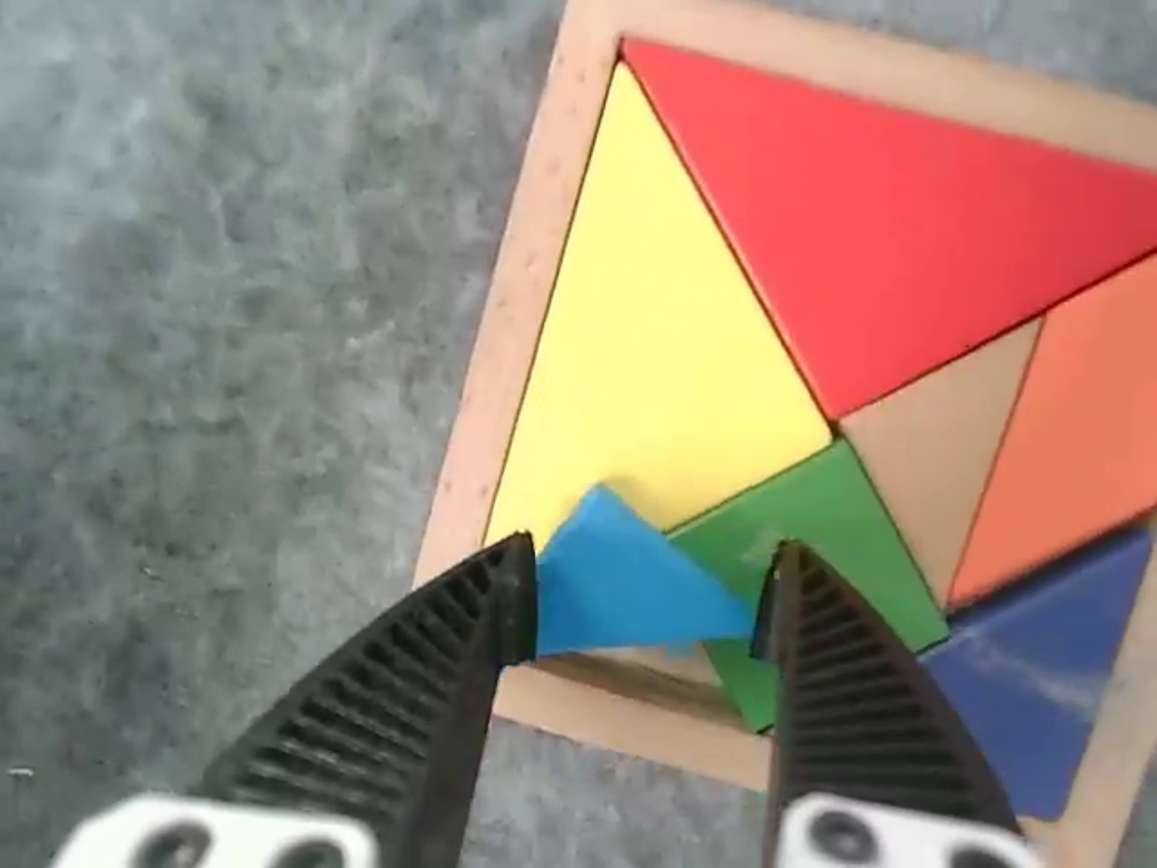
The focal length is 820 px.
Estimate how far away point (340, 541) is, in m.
0.148
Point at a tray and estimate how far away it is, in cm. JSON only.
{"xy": [514, 328], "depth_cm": 13.5}
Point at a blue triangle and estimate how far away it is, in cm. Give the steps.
Position in the image: (617, 581)
Opposite edges: (634, 510), (644, 647)
Span in the image = √((644 − 634)² + (647 − 510)²) = 137 px
Actual span ≈ 2.2 cm
Depth = focal length × actual span ÷ span in the image = 820 × 2.2 ÷ 137 = 13.2 cm
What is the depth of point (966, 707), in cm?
13.2
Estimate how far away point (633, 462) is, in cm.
13.4
